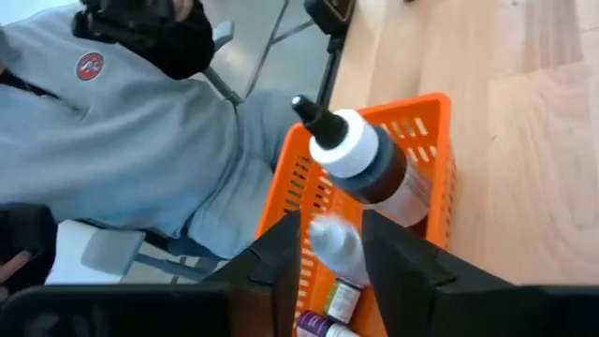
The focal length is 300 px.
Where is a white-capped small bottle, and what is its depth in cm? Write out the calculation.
Location: (369, 167)
Edges: (334, 182), (385, 131)
Size in the image = √((385 - 334)² + (182 - 131)²) = 72 px
Actual size ≈ 3.2 cm
Depth = focal length × actual size / size in the image = 300 × 3.2 / 72 = 13.3 cm
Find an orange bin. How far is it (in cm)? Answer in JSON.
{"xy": [413, 118], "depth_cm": 16.8}
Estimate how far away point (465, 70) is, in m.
0.217
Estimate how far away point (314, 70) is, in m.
1.903
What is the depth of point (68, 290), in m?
0.035
